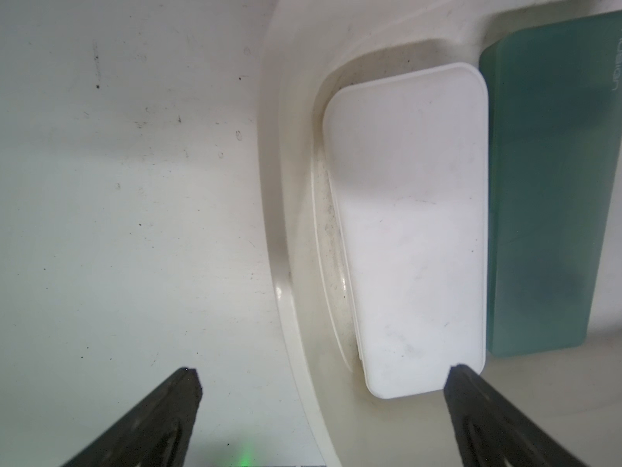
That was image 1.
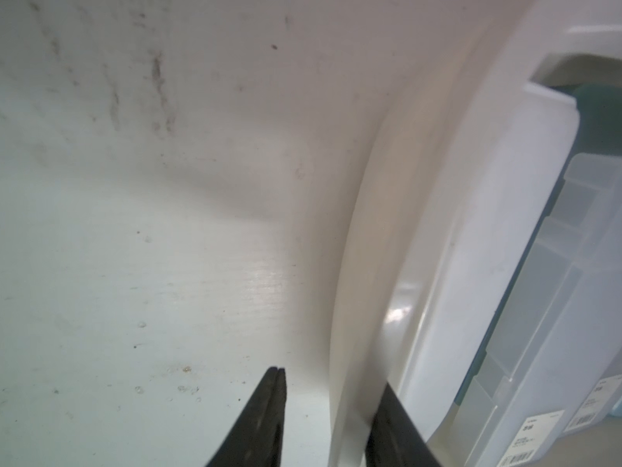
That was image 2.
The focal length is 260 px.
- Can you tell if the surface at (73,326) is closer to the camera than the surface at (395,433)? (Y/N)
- N
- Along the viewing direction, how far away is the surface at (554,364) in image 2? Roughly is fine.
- 122 millimetres
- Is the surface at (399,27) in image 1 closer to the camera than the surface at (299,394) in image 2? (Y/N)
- Y
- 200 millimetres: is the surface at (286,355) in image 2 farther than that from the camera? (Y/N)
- N
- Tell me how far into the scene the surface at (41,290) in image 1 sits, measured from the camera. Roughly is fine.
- 208 millimetres
